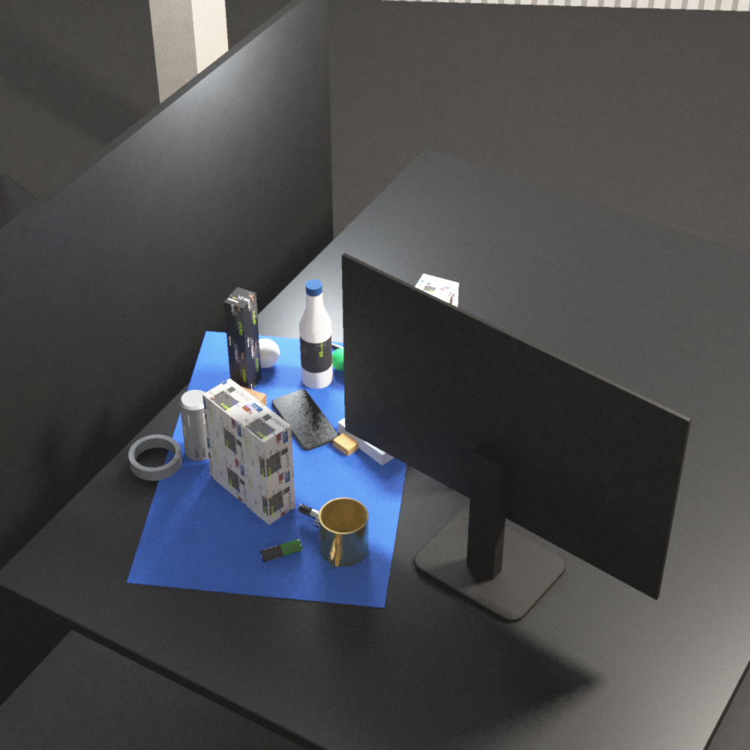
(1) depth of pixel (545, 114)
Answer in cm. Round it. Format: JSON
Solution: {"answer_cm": 508}
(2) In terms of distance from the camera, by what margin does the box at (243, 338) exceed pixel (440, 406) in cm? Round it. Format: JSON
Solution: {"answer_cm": 39}
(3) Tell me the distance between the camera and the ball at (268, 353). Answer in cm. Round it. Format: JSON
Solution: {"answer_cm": 304}
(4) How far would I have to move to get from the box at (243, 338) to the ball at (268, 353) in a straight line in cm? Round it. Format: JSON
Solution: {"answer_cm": 12}
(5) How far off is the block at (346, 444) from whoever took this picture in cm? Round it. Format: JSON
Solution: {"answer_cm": 290}
